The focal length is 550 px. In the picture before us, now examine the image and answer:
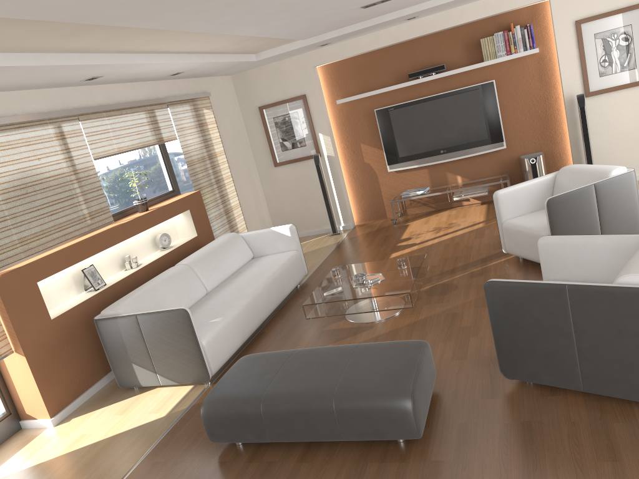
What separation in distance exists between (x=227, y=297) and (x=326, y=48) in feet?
13.2

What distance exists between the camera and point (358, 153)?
7925 mm

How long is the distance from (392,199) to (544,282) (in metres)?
4.76

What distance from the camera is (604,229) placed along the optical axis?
4.55 meters

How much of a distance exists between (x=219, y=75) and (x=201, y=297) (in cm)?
359

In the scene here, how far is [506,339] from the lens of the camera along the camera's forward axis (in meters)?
3.09

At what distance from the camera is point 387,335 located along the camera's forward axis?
425cm

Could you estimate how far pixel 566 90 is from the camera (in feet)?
21.8

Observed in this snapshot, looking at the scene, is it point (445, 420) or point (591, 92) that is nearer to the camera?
point (445, 420)

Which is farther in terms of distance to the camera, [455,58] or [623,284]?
[455,58]

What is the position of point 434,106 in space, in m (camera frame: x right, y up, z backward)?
(1.52, 1.76, -7.31)

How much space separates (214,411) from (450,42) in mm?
5741

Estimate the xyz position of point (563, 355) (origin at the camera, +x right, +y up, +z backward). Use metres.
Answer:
(1.27, -0.60, -2.88)

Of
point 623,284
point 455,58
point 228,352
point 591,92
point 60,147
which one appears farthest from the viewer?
point 455,58

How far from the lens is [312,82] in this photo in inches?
298

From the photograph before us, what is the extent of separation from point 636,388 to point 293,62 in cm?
611

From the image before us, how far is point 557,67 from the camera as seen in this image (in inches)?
268

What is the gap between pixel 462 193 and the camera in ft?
24.0

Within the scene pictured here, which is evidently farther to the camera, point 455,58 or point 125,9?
point 455,58

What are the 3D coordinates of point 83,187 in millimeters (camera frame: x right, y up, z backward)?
(-2113, 467, -4963)

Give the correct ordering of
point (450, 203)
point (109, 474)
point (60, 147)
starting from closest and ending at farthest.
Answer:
1. point (109, 474)
2. point (60, 147)
3. point (450, 203)

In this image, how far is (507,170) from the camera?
7.36 metres

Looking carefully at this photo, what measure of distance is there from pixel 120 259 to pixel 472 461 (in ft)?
13.2
